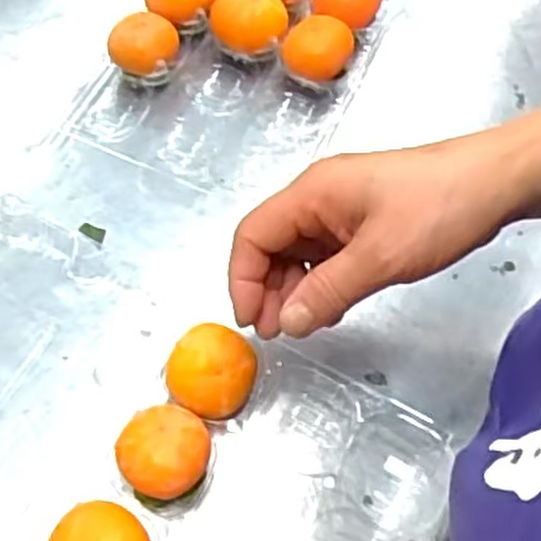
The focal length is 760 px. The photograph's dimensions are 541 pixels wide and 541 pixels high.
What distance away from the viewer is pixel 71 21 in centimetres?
54.1

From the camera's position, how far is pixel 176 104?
50.6 centimetres

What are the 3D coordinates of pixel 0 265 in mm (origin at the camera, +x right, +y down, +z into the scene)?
(-162, -3, 451)

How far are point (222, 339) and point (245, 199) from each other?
0.380ft

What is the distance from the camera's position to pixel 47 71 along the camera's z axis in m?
0.524

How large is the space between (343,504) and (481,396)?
0.343 feet

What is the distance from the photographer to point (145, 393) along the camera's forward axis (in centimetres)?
43.0

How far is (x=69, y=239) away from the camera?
46.4 cm

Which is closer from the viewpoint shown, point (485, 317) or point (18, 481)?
point (18, 481)

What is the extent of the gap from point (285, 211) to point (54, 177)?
8.24 inches

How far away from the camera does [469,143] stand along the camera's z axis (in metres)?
0.333

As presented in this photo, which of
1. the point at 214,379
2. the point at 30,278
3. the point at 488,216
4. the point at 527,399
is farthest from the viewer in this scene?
the point at 30,278

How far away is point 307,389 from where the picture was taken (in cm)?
43.0

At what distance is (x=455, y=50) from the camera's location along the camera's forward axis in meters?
0.612

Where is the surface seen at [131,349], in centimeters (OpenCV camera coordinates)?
(-8.1, 4.5, 44.0)

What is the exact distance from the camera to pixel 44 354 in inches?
16.99

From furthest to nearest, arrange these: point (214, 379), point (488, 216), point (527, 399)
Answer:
1. point (214, 379)
2. point (488, 216)
3. point (527, 399)

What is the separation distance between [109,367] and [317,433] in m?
0.123

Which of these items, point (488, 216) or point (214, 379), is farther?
point (214, 379)

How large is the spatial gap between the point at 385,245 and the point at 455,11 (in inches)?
14.52

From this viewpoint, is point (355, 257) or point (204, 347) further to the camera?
point (204, 347)

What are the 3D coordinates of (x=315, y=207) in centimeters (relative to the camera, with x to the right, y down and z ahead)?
(2.0, -2.8, 33.5)

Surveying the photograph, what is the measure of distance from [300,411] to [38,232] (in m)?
0.192
